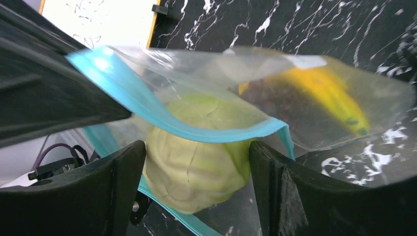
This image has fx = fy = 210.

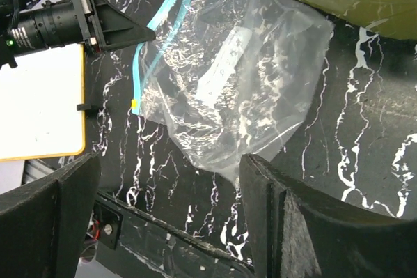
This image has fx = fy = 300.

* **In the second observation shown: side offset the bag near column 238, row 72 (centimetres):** 8.8 right
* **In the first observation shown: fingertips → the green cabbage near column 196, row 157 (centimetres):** 2.1
